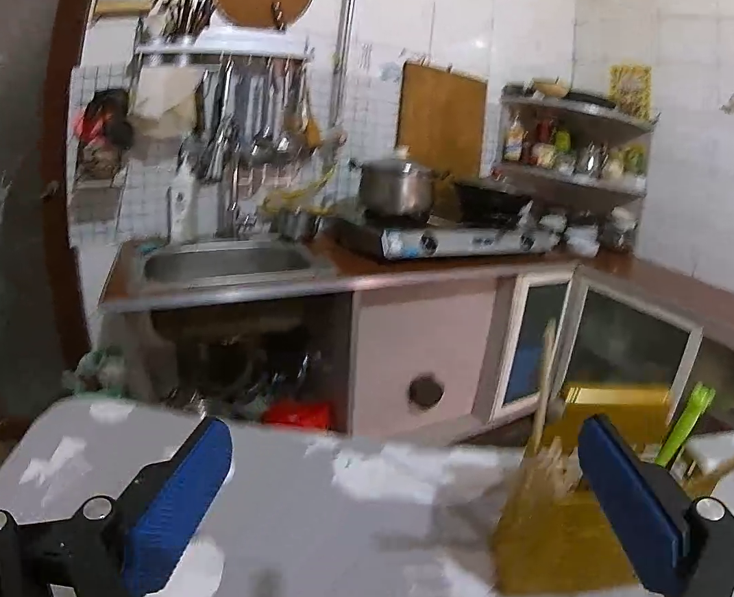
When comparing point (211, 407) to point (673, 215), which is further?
point (673, 215)

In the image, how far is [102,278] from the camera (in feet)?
4.178

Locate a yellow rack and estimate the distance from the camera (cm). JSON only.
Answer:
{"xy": [560, 545], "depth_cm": 24.4}

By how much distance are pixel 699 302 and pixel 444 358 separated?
0.928m

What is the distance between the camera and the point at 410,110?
1558 mm

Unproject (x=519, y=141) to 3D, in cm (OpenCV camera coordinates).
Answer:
(69.7, -73.4, 178.0)

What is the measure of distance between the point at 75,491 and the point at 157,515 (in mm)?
380

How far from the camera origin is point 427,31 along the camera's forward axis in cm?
148.9

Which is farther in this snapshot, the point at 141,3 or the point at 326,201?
the point at 326,201

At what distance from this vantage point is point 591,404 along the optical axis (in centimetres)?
28.6

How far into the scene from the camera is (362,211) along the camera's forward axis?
1375 millimetres

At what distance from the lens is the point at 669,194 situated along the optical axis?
5.048ft

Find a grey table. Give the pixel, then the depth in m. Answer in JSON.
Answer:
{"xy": [279, 552], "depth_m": 0.311}

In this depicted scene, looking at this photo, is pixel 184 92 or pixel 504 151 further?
pixel 504 151

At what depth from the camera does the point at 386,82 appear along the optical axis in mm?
1500

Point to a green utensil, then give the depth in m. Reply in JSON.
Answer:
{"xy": [687, 421], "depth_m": 0.275}

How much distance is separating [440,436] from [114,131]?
1.490 meters

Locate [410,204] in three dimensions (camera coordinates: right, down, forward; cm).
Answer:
(12.9, -28.5, 126.7)

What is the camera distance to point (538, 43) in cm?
174.7

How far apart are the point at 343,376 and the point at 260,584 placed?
915 millimetres
